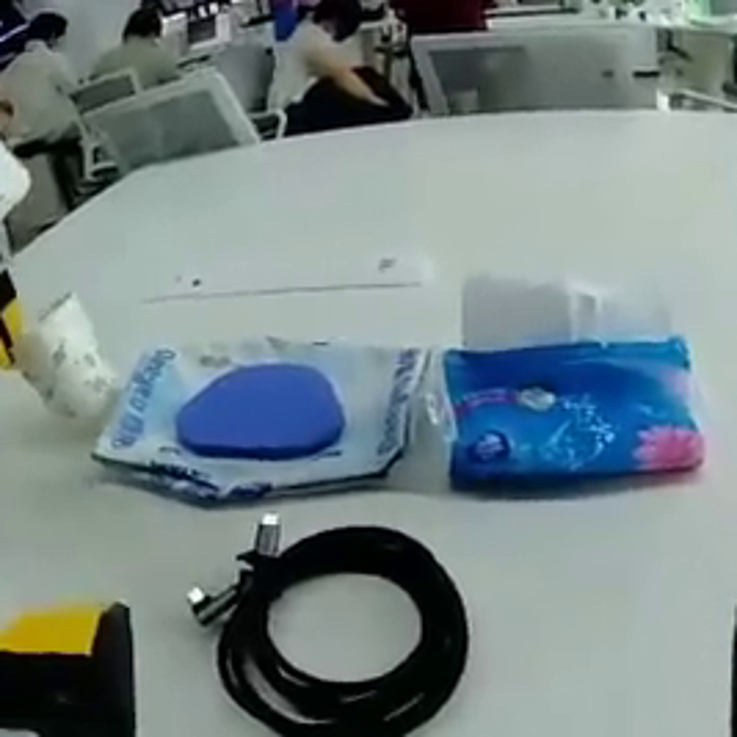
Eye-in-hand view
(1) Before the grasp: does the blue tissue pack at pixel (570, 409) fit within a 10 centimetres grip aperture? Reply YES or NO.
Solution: YES
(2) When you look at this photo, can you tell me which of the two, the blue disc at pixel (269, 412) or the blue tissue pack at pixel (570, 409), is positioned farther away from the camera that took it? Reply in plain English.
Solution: Looks like the blue disc.
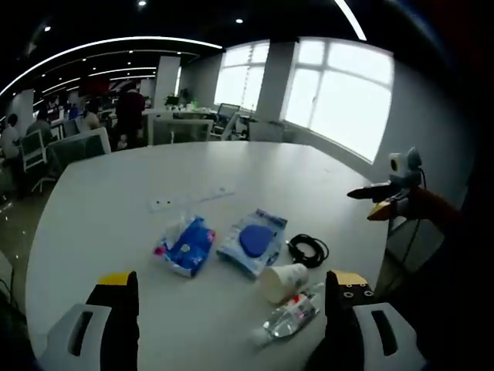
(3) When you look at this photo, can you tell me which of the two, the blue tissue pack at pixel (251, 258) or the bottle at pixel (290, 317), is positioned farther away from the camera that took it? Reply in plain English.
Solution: Looks like the blue tissue pack.
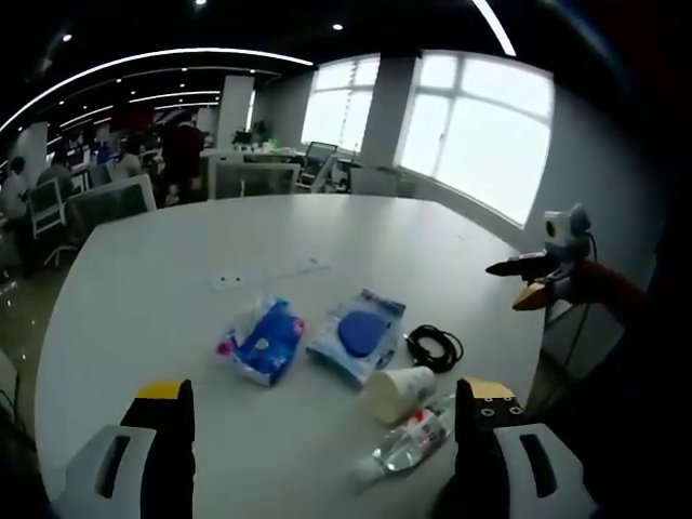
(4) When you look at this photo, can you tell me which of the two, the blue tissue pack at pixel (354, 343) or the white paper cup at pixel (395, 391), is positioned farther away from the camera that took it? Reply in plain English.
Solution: Looks like the blue tissue pack.
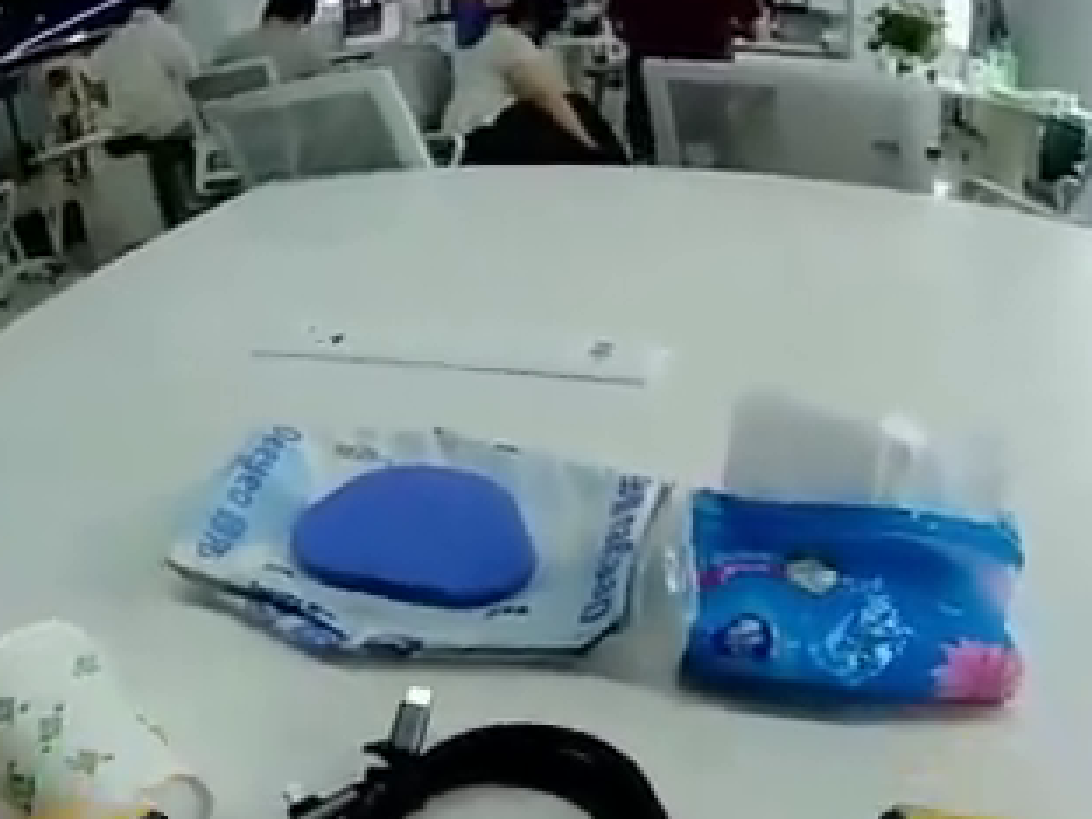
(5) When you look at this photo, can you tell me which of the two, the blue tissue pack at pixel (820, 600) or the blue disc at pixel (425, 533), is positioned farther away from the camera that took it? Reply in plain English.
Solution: Looks like the blue disc.
